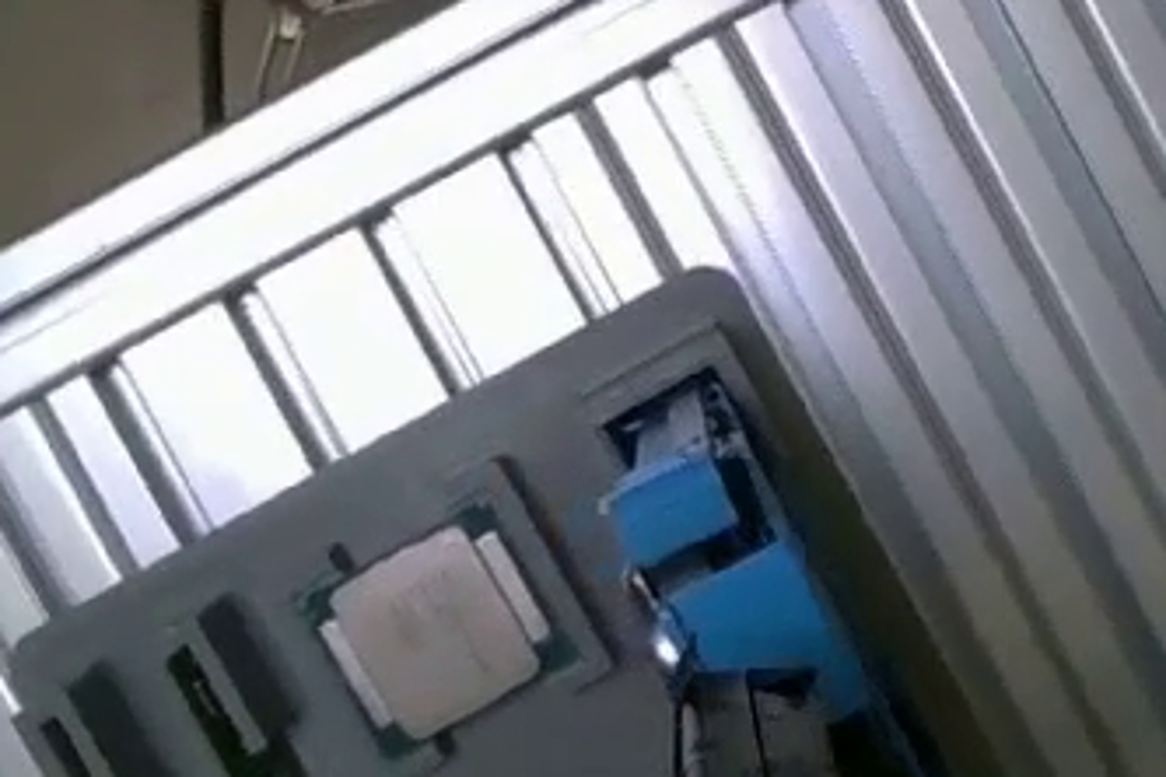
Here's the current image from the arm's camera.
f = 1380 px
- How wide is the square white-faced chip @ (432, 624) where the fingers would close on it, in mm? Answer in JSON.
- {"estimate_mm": 44}
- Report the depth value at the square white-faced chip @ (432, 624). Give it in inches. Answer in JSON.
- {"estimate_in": 12.8}
